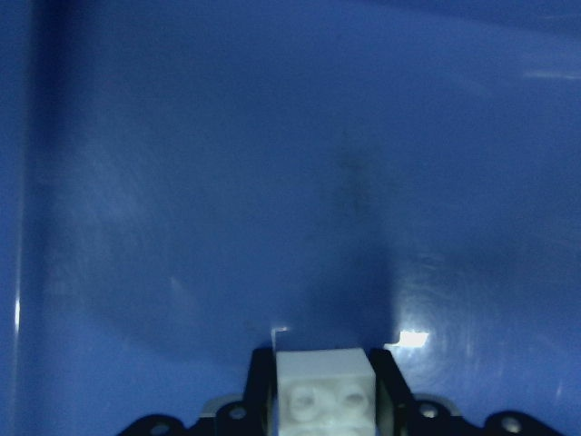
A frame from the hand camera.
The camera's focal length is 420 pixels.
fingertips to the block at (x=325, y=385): 0.025 meters
